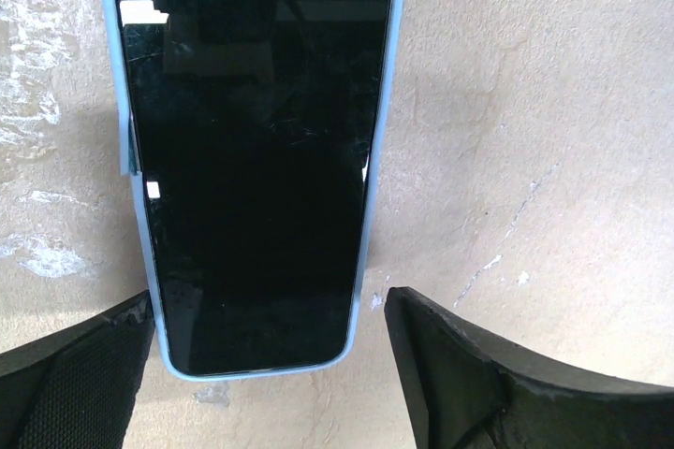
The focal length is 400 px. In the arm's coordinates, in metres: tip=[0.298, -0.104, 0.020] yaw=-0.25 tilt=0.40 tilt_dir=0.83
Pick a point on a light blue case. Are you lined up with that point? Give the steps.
Light blue case: pixel (142, 220)
Spot straight below the gripper: (278, 296)
Offset right in the image ≈ -0.041 m
Offset up in the image ≈ 0.036 m
Image right, in the arm's axes = (cos(yaw), sin(yaw)) = (cos(-0.25), sin(-0.25)) = (0.969, -0.247)
Image up, in the arm's axes = (-sin(yaw), cos(yaw)) = (0.247, 0.969)
Move = offset right * image right + offset up * image up = -0.041 * (0.969, -0.247) + 0.036 * (0.247, 0.969) = (-0.031, 0.045) m
Goal = tip + move = (0.298, -0.104) + (-0.031, 0.045) = (0.267, -0.059) m
Distance to move = sqrt((-0.031)^2 + 0.045^2) = 0.055 m
Lined up (within 0.02 m)? 0.055 >= 0.02, so no
